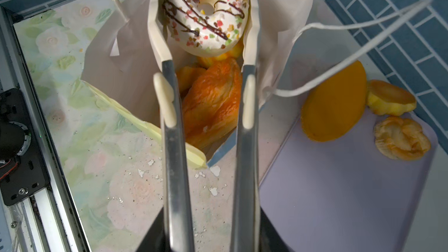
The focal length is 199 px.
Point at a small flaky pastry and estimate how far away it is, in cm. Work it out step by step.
Position in the image: (401, 138)
Edges: (400, 159), (405, 118)
Apparent size = sqrt((405 - 400)^2 + (159 - 118)^2) = 41 px
True size ≈ 7.6 cm
Depth = focal length * true size / apparent size = 199 * 7.6 / 41 = 36.9 cm
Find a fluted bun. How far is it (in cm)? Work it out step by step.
Position in the image: (391, 98)
Edges: (390, 115), (392, 85)
Apparent size = sqrt((392 - 390)^2 + (115 - 85)^2) = 30 px
True size ≈ 6.0 cm
Depth = focal length * true size / apparent size = 199 * 6.0 / 30 = 39.8 cm
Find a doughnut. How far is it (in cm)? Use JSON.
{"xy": [196, 23], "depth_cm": 13.6}
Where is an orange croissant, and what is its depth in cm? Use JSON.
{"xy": [211, 106], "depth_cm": 23.5}
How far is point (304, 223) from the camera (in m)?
0.370
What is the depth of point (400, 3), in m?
0.405
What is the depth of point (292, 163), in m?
0.399
